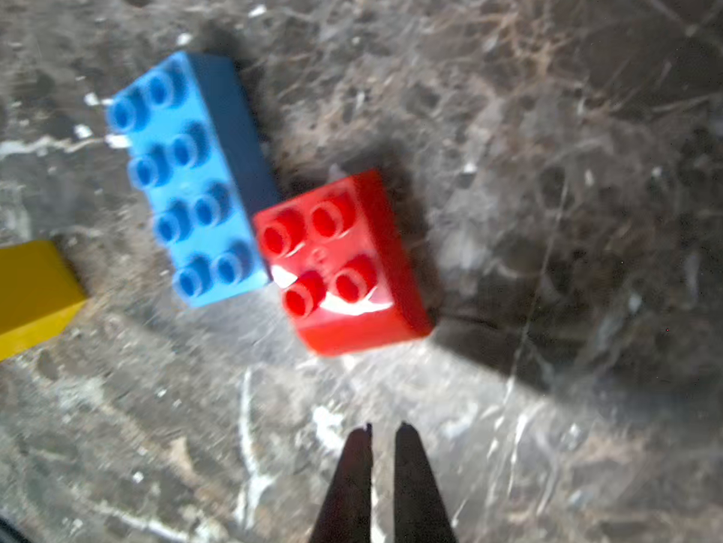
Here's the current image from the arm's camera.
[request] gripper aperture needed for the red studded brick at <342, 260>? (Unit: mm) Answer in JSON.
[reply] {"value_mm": 35}
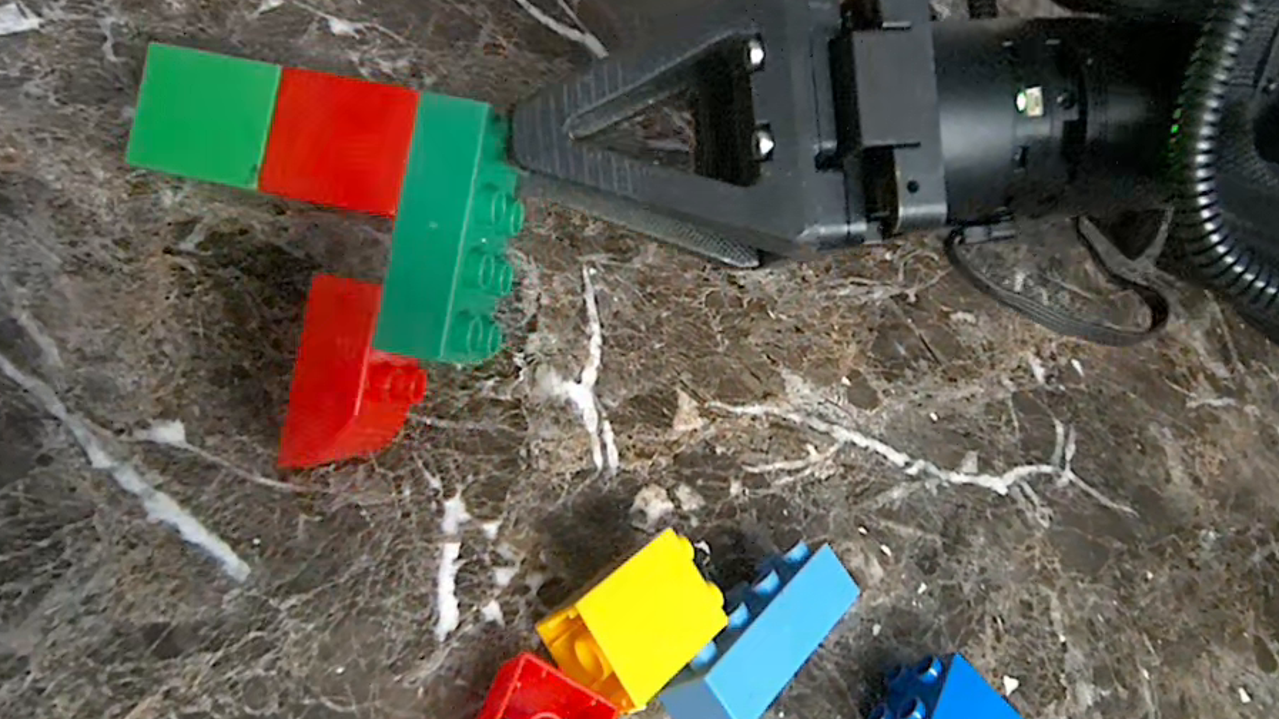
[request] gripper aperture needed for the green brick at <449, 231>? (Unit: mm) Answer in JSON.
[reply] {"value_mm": 28}
